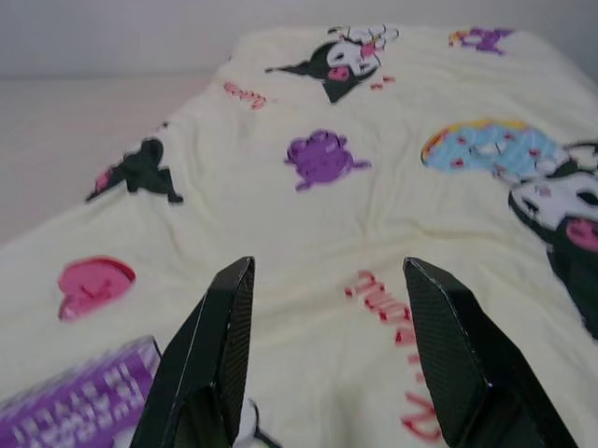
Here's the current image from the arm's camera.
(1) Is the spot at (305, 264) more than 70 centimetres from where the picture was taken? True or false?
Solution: false
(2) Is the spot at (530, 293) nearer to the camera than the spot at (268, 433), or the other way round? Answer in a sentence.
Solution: Between the spot at (268, 433) and the spot at (530, 293), the one that comes first in depth is the spot at (268, 433).
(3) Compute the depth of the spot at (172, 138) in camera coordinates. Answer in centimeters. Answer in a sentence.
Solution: In this image, the depth of the spot at (172, 138) is roughly 56.4 centimetres.
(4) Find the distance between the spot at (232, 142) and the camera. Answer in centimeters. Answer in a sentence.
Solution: The spot at (232, 142) has a depth from the camera of 55.1 centimetres.
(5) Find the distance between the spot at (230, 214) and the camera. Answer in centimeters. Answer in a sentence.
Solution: The range from the camera to the spot at (230, 214) is 43.2 centimetres.
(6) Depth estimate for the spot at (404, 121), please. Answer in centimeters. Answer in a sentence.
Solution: The z-distance from the camera to the spot at (404, 121) is 51.9 centimetres.
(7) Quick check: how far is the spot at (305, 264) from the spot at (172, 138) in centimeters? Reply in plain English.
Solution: Straight-line distance, the spot at (305, 264) to the spot at (172, 138): 32.9 centimetres.
